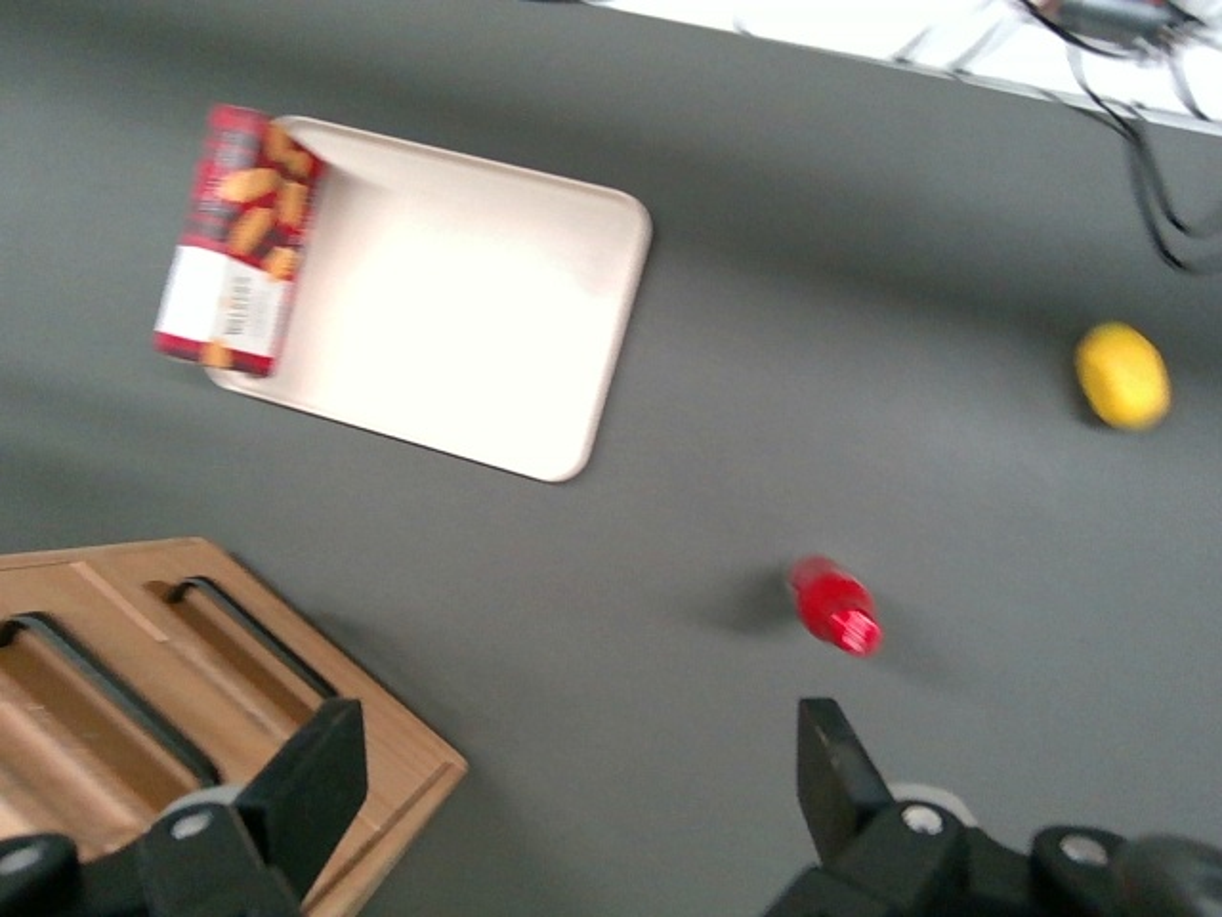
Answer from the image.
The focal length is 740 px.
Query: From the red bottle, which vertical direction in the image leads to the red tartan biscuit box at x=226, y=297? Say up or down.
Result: Up
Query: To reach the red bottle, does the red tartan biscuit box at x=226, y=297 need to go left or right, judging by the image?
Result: Right
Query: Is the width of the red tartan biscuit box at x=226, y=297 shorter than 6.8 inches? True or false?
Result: True
